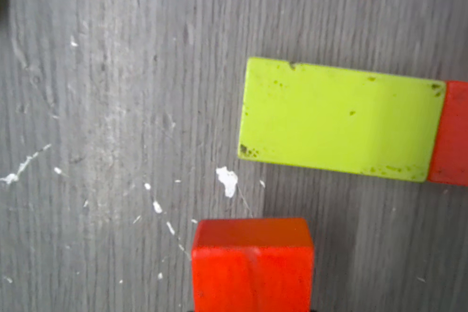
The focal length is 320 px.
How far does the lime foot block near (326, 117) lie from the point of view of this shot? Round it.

Roughly 0.10 m from the viewpoint.

